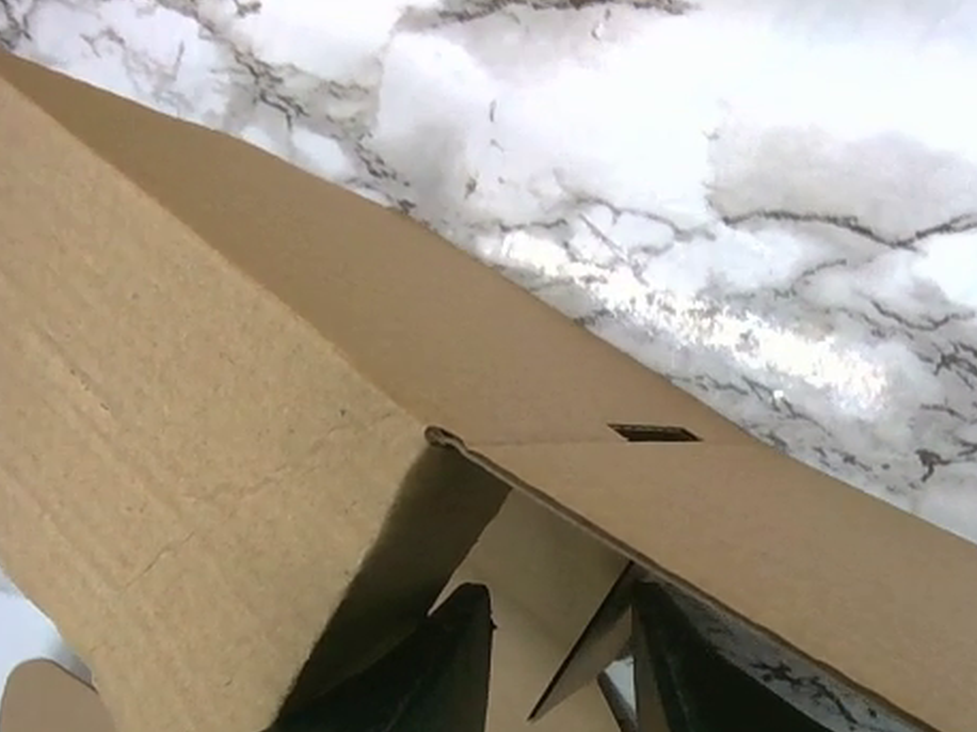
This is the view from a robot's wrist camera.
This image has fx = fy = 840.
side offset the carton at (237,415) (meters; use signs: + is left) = 0.03
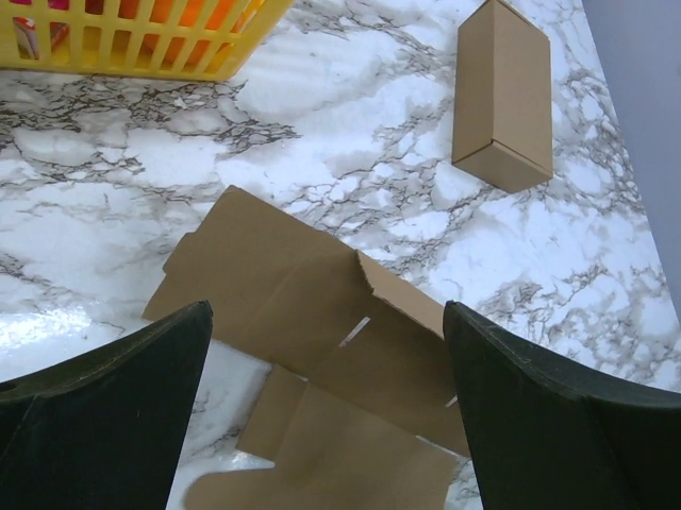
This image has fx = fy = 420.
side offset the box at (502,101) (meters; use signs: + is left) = -0.16
